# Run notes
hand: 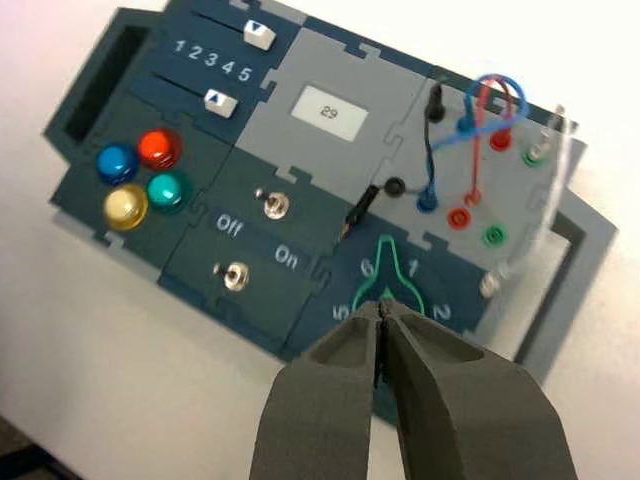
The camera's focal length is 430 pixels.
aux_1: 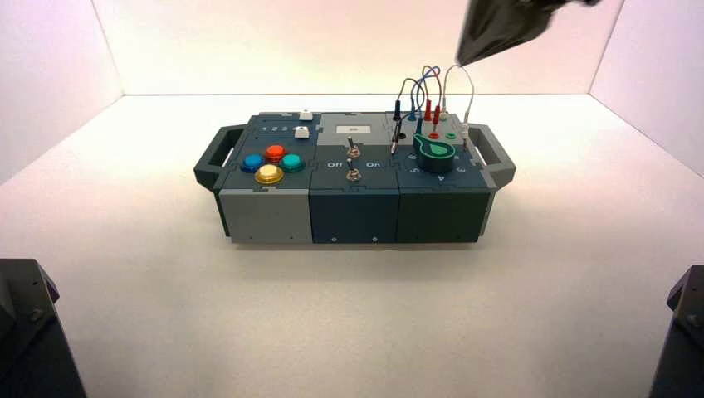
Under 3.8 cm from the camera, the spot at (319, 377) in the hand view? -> no
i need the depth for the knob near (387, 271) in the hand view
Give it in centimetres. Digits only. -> 26.3
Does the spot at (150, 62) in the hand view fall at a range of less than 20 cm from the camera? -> no
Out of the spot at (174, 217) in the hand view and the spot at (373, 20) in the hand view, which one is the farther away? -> spot at (373, 20) in the hand view
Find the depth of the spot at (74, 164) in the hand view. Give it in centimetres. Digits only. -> 32.8
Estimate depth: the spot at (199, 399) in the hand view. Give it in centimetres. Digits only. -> 36.9
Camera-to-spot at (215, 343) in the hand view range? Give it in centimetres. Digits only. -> 37.2
